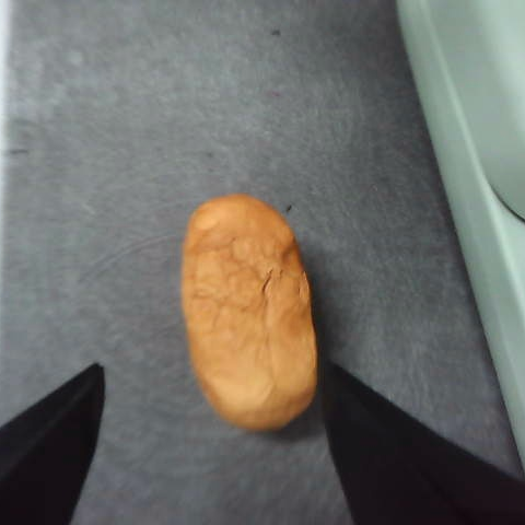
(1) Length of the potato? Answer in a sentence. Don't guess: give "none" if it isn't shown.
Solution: At its longest, the potato measures roughly 9.3 cm.
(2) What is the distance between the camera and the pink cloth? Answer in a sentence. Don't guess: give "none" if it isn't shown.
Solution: none
